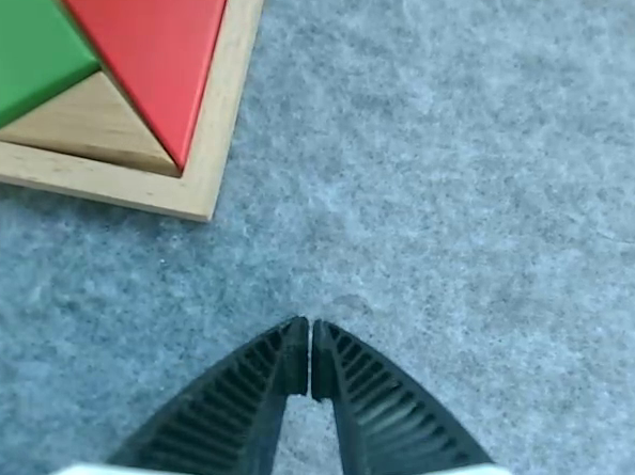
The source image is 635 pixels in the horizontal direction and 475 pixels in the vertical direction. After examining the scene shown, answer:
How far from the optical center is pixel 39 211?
140 mm

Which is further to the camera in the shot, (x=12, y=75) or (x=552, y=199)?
(x=552, y=199)

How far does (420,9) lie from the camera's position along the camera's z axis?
0.168 m

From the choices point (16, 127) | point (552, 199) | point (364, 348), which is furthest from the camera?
point (552, 199)

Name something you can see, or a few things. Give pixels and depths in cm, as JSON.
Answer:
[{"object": "grey desk", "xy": [498, 199], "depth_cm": 15.5}]

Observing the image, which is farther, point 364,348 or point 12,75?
point 12,75

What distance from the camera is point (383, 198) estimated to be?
0.496ft

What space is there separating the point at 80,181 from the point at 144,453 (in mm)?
80

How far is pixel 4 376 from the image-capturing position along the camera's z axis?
0.425 ft

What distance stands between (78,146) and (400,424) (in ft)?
0.363

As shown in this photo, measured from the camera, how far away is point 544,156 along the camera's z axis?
0.526 ft

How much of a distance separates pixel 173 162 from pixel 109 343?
5.2 cm

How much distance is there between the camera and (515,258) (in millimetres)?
152

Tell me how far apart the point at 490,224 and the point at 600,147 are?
0.051 m

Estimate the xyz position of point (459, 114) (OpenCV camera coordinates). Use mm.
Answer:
(47, -41, 160)

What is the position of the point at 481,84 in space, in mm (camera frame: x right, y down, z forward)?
(56, -52, 164)

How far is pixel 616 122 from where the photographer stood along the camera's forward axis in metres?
0.166

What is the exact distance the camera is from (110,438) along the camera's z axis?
0.129 m
